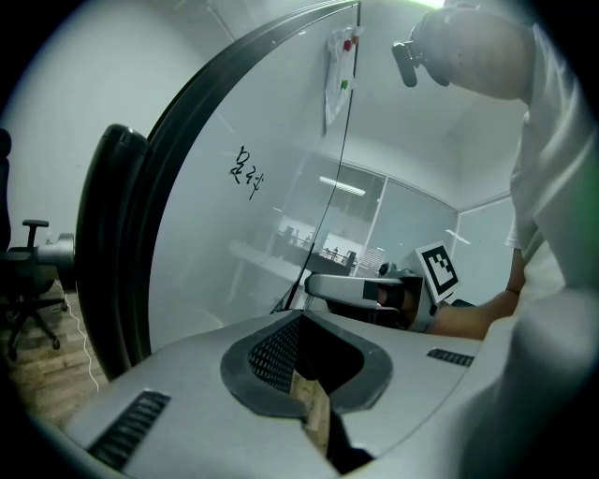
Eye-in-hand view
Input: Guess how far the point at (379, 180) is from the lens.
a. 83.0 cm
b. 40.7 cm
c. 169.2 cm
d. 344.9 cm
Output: c. 169.2 cm
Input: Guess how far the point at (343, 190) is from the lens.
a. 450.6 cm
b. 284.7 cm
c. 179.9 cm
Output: c. 179.9 cm
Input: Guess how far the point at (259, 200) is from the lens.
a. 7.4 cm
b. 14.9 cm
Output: b. 14.9 cm
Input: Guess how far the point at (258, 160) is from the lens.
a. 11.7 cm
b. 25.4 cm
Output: a. 11.7 cm
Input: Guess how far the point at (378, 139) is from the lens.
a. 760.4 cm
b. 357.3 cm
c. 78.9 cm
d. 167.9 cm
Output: d. 167.9 cm
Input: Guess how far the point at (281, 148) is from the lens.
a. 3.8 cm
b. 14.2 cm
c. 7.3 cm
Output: b. 14.2 cm
